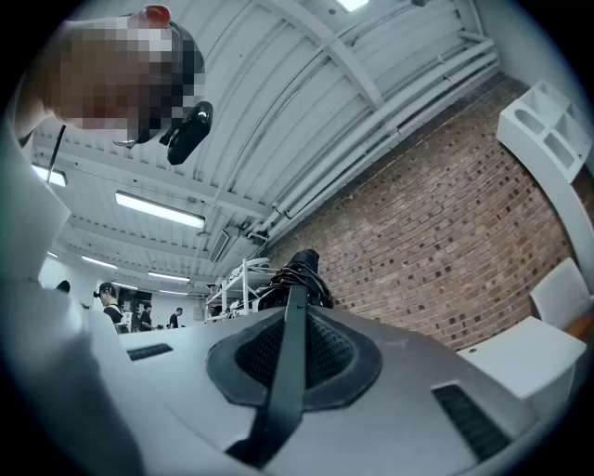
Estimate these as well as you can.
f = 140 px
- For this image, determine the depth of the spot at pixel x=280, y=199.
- 206 centimeters
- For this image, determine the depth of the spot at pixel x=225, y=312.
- 178 centimeters
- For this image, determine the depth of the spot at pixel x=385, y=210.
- 115 centimeters
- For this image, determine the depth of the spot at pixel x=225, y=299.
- 199 centimeters
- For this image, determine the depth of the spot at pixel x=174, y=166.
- 126 centimeters
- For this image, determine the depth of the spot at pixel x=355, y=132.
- 102 centimeters
